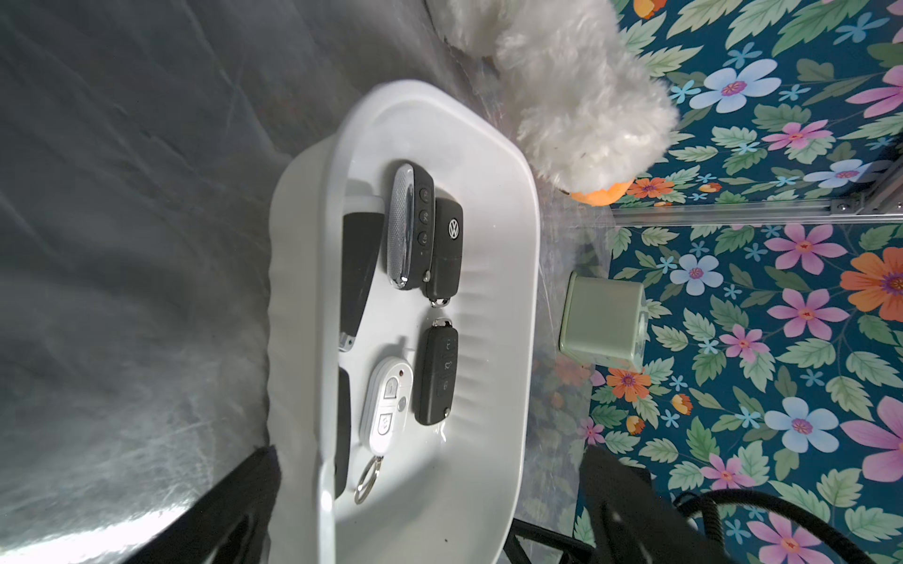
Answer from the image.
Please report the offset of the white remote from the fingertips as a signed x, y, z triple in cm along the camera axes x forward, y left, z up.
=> (9.5, 3.0, -2.0)
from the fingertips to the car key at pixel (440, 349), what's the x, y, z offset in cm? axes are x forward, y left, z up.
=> (11.9, -0.2, 0.9)
